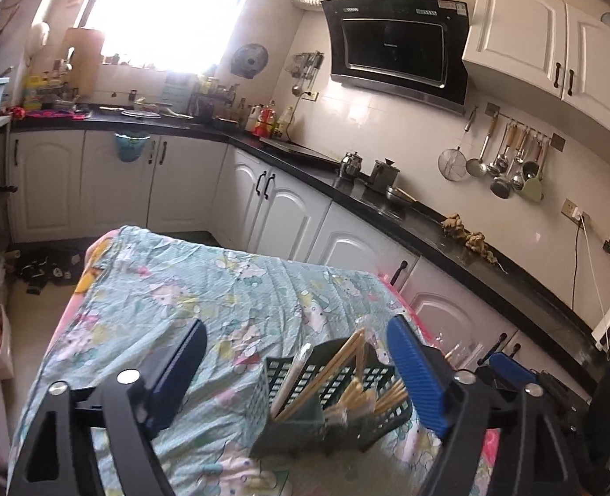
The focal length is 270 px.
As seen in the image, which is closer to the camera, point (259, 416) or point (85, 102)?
point (259, 416)

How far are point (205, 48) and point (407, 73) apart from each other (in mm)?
1397

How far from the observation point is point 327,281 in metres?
0.693

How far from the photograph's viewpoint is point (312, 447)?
0.907 ft

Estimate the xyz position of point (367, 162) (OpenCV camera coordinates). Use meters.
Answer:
(0.365, -0.492, 1.485)

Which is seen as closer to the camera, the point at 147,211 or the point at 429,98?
the point at 429,98

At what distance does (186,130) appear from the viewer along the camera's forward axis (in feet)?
4.080

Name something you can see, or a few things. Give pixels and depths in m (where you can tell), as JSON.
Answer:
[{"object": "dark green slotted utensil holder", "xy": [329, 410], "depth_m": 0.242}, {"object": "black counter", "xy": [381, 199]}, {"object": "wall rail", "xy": [524, 125]}]

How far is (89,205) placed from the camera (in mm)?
1054

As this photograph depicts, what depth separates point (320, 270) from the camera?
733mm

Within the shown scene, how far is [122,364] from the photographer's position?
0.920 feet

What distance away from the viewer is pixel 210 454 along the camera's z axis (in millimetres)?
235

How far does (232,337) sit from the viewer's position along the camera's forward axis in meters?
0.421

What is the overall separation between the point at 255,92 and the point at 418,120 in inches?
50.58

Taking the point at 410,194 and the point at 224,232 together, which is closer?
the point at 410,194

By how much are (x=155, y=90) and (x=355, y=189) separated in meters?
1.485

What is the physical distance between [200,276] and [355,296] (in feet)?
1.228

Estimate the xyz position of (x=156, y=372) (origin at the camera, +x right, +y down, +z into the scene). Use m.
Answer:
(-0.050, 0.042, 0.075)
